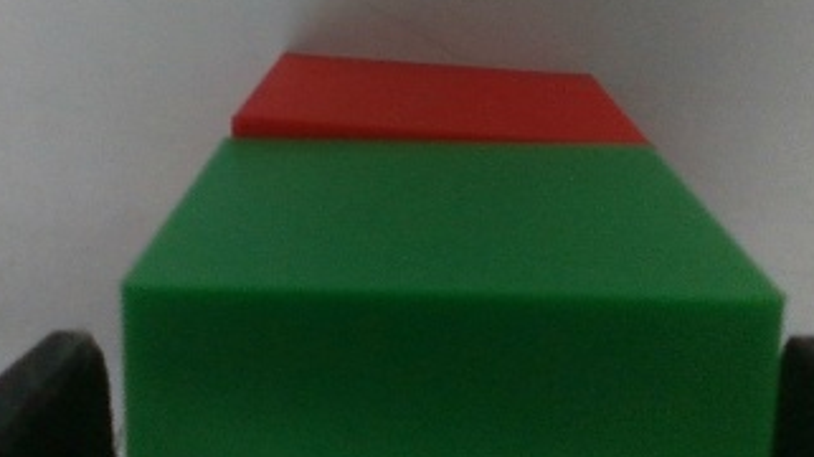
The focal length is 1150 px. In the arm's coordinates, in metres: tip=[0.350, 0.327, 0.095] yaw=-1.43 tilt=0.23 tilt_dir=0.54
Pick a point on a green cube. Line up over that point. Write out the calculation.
Green cube: pixel (445, 344)
Spot straight below the gripper: (434, 418)
Gap right in the picture ≈ 0.001 m
Gap up in the picture ≈ 0.013 m
Picture right, in the arm's axes = (cos(yaw), sin(yaw)) = (cos(-1.43), sin(-1.43)) = (0.140, -0.990)
Picture up, in the arm's axes = (-sin(yaw), cos(yaw)) = (0.990, 0.140)
Move = gap right · picture right + gap up · picture up = 0.001 · (0.140, -0.990) + 0.013 · (0.990, 0.140) = (0.013, 0.001) m
Goal = tip + move = (0.350, 0.327) + (0.013, 0.001) = (0.363, 0.328) m
Length of the move = √(0.013² + 0.001²) = 0.013 m
Lined up already (within 0.02 m)? 0.013 < 0.02, so yes
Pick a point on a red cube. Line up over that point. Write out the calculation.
Red cube: pixel (434, 100)
Spot straight below the gripper: (434, 418)
Gap right in the picture ≈ -0.002 m
Gap up in the picture ≈ 0.027 m
Picture right, in the arm's axes = (cos(yaw), sin(yaw)) = (cos(-1.43), sin(-1.43)) = (0.140, -0.990)
Picture up, in the arm's axes = (-sin(yaw), cos(yaw)) = (0.990, 0.140)
Move = gap right · picture right + gap up · picture up = -0.002 · (0.140, -0.990) + 0.027 · (0.990, 0.140) = (0.026, 0.006) m
Goal = tip + move = (0.350, 0.327) + (0.026, 0.006) = (0.376, 0.333) m
Length of the move = √(0.026² + 0.006²) = 0.027 m
Lined up already (within 0.02 m)? 0.027 ≥ 0.02, so no
